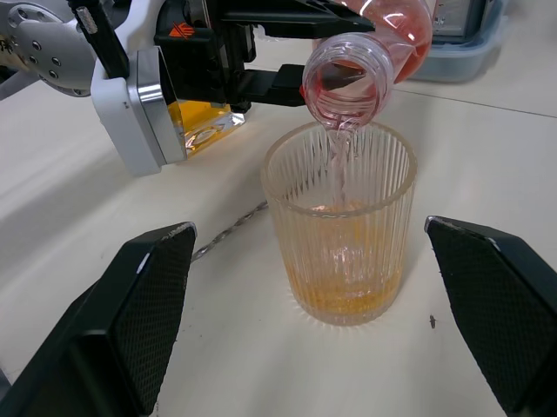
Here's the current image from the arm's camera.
Looking through the camera, the surface at (x=450, y=379) is about 16.7 centimetres away.
Looking through the camera, the surface at (x=144, y=324) is about 6.6 centimetres away.
Looking through the camera, the surface at (x=492, y=82) is about 34.3 centimetres away.
Looking through the camera, the surface at (x=384, y=176) is about 16.7 centimetres away.
Looking through the camera, the surface at (x=377, y=175) is about 17.1 centimetres away.
Looking through the camera, the surface at (x=370, y=94) is about 14.7 centimetres away.
The estimated distance from the surface at (x=450, y=379) to the surface at (x=144, y=324) is 16.3 centimetres.
The surface at (x=245, y=152) has a depth from the camera of 32.8 centimetres.
